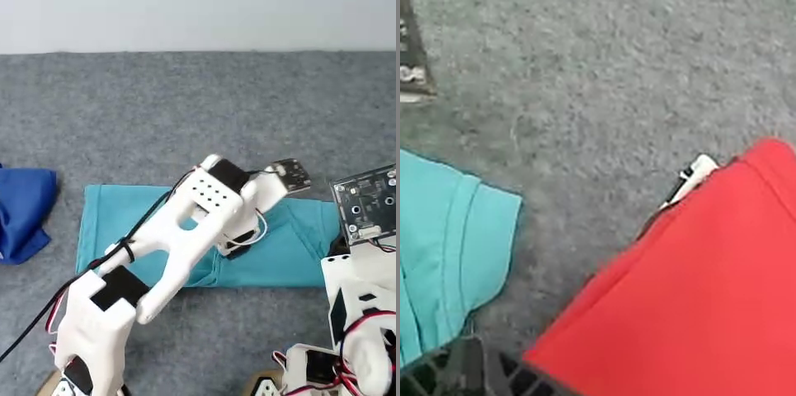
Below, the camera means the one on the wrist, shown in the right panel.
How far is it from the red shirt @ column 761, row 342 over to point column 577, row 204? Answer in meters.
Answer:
From the red shirt @ column 761, row 342 to point column 577, row 204 it is 0.113 m.
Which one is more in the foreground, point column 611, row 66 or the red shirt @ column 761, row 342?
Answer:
Between point column 611, row 66 and the red shirt @ column 761, row 342, the lens is nearest to the red shirt @ column 761, row 342.
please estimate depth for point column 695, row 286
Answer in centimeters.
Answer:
From the viewpoint of this photo, point column 695, row 286 is 32.7 cm away.
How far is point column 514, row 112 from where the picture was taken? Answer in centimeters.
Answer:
Point column 514, row 112 sits 38.7 cm from the camera.
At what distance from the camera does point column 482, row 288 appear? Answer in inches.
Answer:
In camera coordinates, point column 482, row 288 has a depth of 13.0 in.
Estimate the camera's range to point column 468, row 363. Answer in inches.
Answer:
The z-distance from the camera to point column 468, row 363 is 5.1 in.
